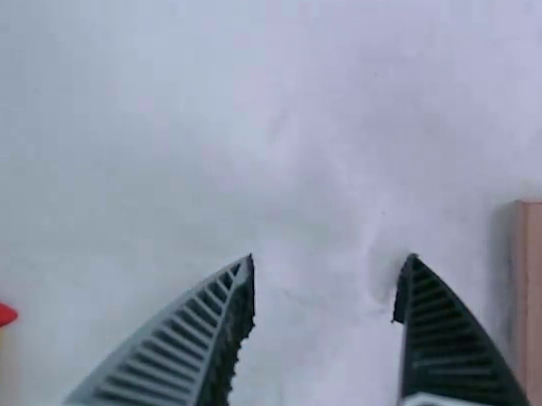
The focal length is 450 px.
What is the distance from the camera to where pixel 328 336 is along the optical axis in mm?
147

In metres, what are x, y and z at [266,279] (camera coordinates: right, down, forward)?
(-0.001, 0.024, 0.145)

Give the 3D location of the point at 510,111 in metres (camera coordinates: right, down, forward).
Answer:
(0.072, -0.027, 0.134)

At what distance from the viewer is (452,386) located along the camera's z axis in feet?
0.277

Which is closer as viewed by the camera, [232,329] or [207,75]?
[232,329]

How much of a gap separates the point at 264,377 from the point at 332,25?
0.114 meters

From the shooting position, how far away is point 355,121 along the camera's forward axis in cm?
13.7

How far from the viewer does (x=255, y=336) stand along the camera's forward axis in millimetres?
148

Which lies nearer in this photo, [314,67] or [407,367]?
[407,367]

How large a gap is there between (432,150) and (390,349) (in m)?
0.065

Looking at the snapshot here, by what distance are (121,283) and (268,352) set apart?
5.3 centimetres

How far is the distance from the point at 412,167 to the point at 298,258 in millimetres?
46

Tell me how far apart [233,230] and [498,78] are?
9.3 centimetres

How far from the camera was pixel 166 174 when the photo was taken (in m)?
0.143

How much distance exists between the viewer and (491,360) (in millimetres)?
89

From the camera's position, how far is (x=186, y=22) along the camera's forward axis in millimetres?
137

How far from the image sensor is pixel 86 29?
0.139 metres

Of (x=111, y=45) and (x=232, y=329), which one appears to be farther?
(x=111, y=45)

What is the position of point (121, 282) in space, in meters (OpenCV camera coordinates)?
(-0.049, 0.026, 0.149)

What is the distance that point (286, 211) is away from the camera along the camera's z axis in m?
0.142

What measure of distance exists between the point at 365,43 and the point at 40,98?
0.102m
